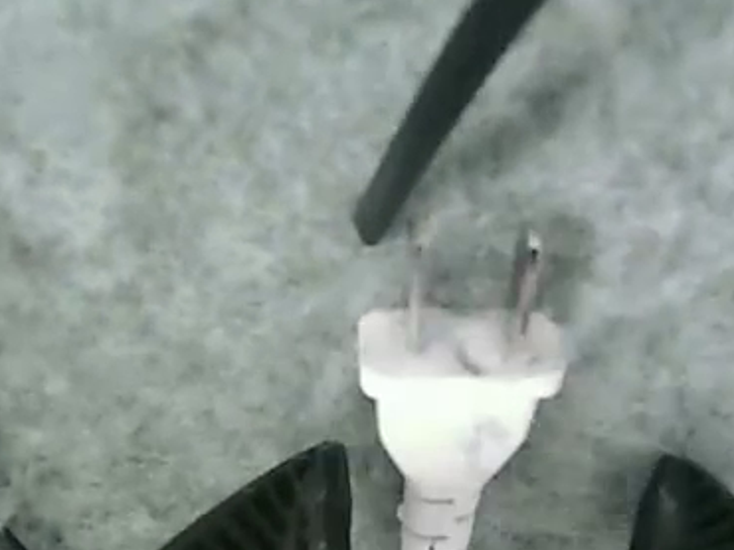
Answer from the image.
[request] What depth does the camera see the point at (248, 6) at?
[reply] Roughly 0.105 metres
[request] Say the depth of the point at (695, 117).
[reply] Roughly 0.105 metres
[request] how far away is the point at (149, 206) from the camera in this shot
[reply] Roughly 0.116 metres
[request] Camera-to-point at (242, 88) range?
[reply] Roughly 0.109 metres
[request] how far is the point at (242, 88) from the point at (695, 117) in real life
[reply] Roughly 0.054 metres
